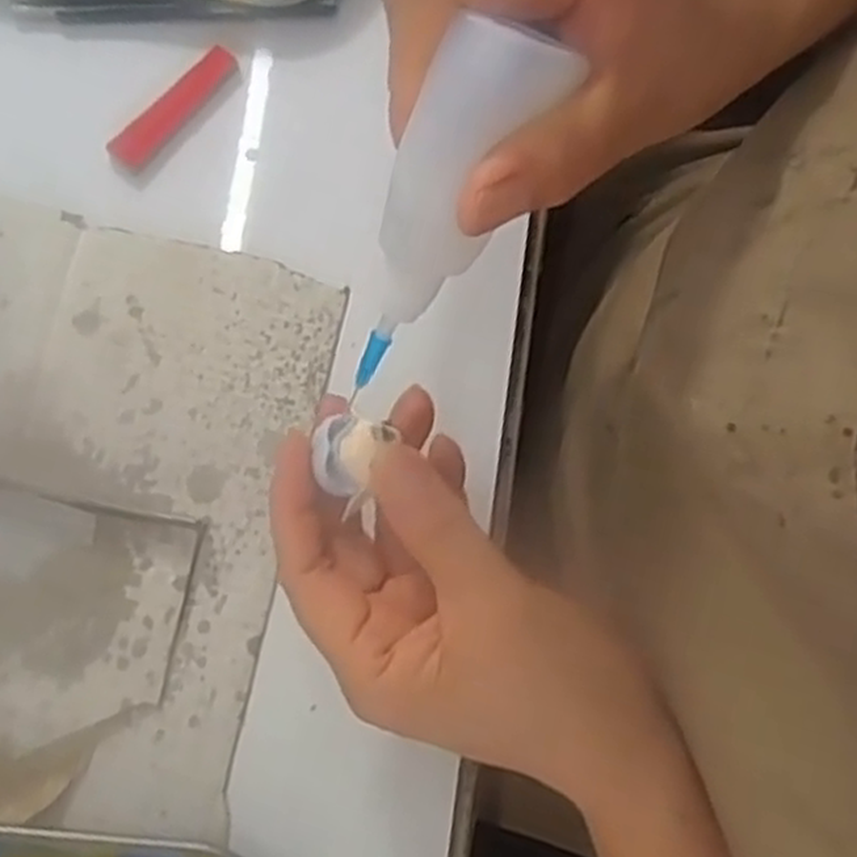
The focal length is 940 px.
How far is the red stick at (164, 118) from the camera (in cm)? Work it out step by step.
Edge pixels: (117, 167), (231, 52)
Physical span ≈ 6.7 cm
Apparent span = √((231 − 117)² + (167 − 52)²) = 162 px
Distance = focal length × physical span / apparent span = 940 × 6.7 / 162 = 38.9 cm
